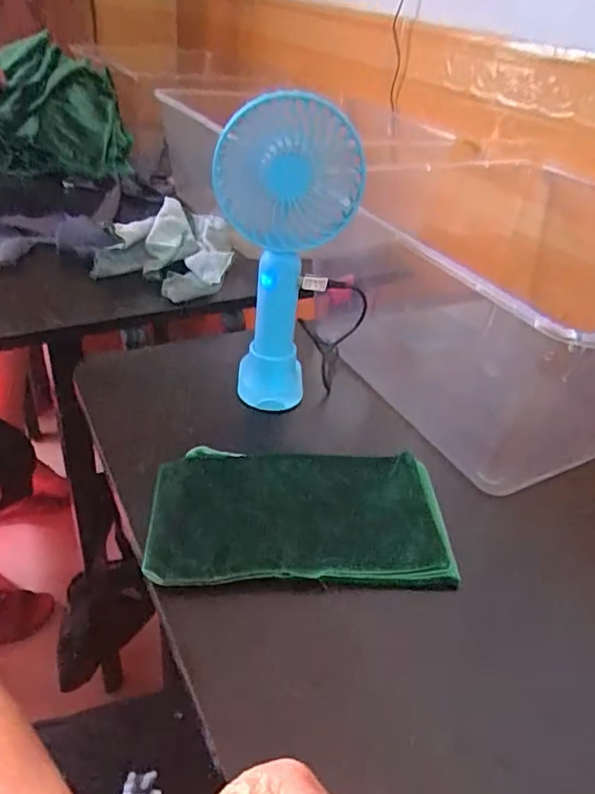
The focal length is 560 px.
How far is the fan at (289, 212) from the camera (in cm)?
40.9
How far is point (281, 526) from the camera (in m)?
0.347
